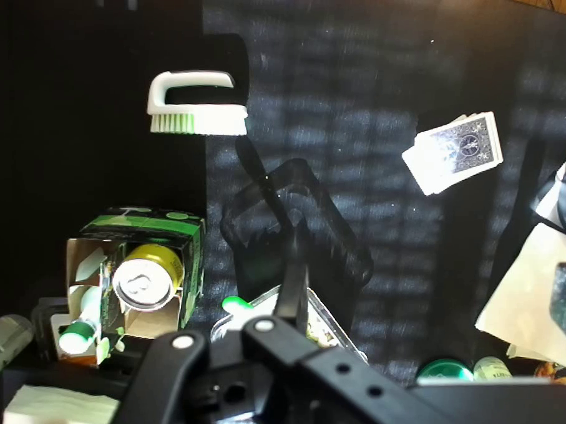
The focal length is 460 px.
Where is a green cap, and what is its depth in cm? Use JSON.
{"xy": [76, 338], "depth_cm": 43.6}
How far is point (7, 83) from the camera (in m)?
0.518
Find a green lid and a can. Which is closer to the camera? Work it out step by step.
Green lid: at (447, 368), depth ≈ 65.9 cm
Can: at (148, 275), depth ≈ 43.0 cm
Comparison: 43.0 < 65.9
Closer to the camera: can
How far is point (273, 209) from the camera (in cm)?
58.3
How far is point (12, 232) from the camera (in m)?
0.573
